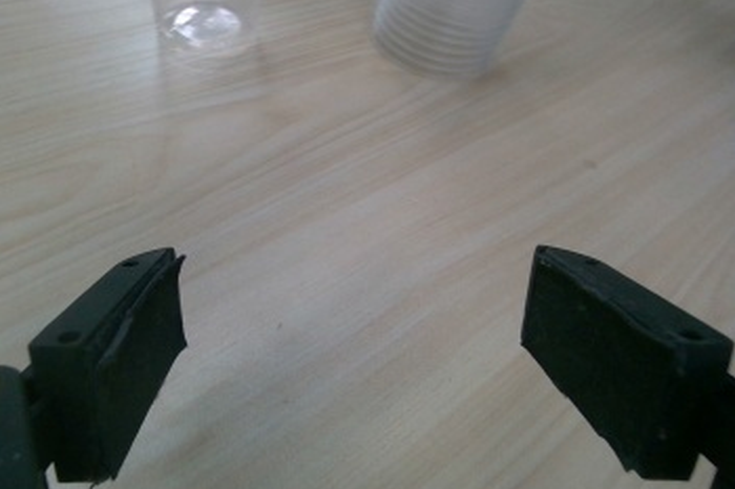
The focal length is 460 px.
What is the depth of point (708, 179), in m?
0.229
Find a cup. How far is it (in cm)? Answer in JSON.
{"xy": [439, 28], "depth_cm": 21.6}
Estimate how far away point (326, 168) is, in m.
0.192
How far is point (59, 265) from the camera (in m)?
0.151
